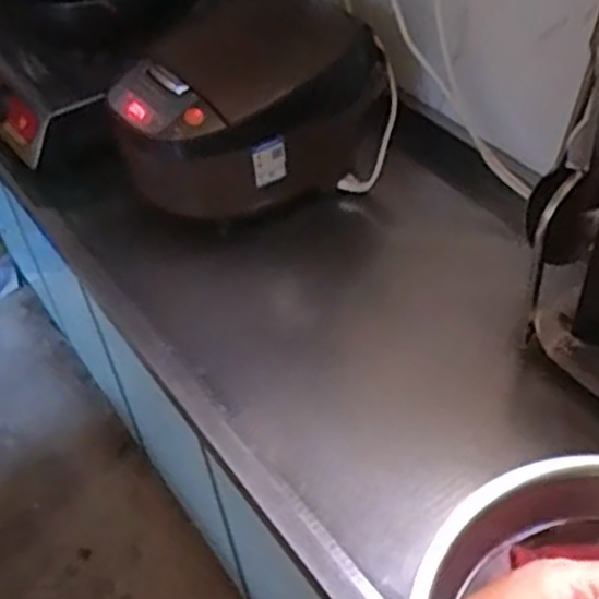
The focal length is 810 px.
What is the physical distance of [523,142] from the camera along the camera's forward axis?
43.70 inches

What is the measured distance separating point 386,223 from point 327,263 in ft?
0.339

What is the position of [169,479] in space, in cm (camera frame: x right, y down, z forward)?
(-28.6, 39.7, 178.1)

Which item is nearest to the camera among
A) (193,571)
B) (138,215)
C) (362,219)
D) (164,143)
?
(164,143)

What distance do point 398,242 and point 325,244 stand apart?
0.347 ft

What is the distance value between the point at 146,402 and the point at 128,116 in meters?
0.957

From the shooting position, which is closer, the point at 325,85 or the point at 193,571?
the point at 325,85

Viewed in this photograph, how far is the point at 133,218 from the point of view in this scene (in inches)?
51.72

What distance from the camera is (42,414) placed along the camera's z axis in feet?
6.725

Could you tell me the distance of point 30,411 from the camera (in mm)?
2065

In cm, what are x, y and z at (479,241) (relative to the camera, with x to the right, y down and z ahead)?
(25.1, -8.0, 111.9)

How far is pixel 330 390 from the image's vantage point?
3.276 ft

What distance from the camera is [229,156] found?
104.0 centimetres

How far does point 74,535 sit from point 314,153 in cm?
109.2

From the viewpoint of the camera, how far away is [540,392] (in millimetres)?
937

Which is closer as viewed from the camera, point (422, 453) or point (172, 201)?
point (422, 453)

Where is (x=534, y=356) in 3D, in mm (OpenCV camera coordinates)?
(274, 66, 935)

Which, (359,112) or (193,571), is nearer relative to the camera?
(359,112)

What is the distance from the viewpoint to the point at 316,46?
1048 mm

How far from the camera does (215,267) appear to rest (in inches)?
44.62

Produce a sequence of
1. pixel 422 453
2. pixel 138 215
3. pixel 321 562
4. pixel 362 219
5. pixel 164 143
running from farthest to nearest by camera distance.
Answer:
pixel 138 215 → pixel 362 219 → pixel 164 143 → pixel 422 453 → pixel 321 562

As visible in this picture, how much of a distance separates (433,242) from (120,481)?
1.037 metres

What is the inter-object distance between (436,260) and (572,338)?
0.280 meters
